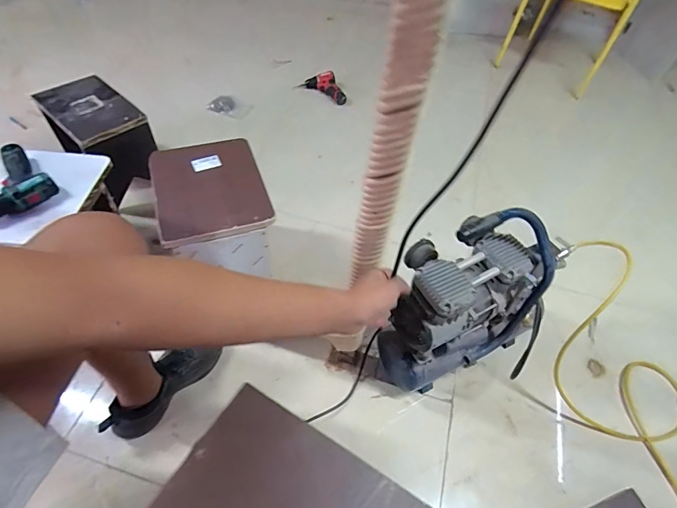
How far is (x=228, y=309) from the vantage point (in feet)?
1.282

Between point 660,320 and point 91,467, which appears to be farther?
point 660,320

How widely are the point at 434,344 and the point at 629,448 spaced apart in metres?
0.582

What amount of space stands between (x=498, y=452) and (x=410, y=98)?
79.8cm

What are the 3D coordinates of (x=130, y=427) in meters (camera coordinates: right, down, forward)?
(-0.436, 0.363, 0.832)

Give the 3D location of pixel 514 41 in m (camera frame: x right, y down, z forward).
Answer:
(0.894, -1.078, 2.020)

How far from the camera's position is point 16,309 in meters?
0.273

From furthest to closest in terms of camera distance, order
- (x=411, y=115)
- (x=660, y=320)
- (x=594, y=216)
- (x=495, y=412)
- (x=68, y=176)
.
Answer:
(x=594, y=216)
(x=660, y=320)
(x=68, y=176)
(x=495, y=412)
(x=411, y=115)

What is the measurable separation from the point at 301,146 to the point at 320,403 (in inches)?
38.81

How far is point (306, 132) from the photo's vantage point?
1590 mm

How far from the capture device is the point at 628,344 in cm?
108.3

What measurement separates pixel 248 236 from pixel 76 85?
2.597ft

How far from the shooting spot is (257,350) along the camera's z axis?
0.996 metres

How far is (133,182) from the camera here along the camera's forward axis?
125.5cm

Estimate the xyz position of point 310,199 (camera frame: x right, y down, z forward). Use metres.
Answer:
(-0.096, -0.184, 1.340)

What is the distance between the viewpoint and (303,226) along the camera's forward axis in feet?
4.105

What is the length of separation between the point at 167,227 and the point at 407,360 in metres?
0.585

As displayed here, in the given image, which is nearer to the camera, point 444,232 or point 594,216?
point 444,232

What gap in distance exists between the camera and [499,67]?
6.539ft

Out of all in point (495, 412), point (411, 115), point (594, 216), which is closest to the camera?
point (411, 115)

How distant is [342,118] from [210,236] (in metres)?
1.021

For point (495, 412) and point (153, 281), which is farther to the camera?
point (495, 412)

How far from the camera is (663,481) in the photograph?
87.3cm
